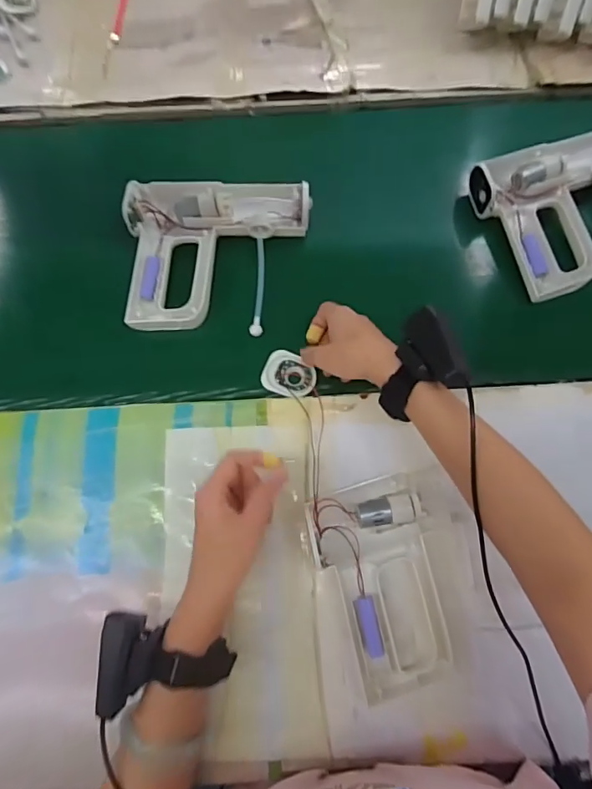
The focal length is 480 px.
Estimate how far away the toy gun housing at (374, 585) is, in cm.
44.0
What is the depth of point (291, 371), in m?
0.535
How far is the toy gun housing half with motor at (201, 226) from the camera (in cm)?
56.4
